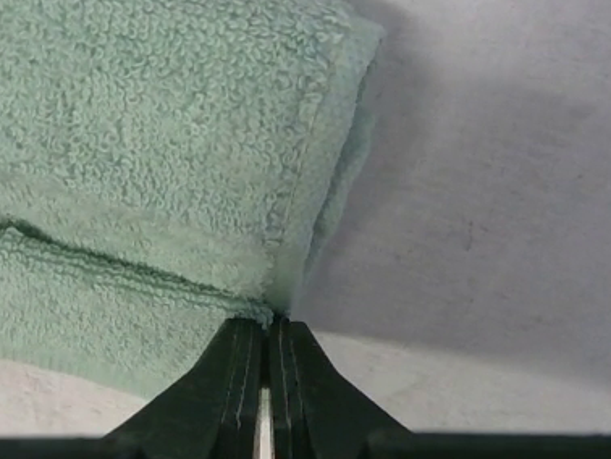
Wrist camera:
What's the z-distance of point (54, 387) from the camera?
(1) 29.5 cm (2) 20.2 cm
2
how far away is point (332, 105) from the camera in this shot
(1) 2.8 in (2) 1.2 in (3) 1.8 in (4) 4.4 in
4
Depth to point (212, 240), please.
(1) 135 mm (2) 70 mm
1
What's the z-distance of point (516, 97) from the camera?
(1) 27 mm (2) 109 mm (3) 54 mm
2
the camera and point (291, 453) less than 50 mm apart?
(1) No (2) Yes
1
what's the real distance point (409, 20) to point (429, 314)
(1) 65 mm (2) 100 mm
1
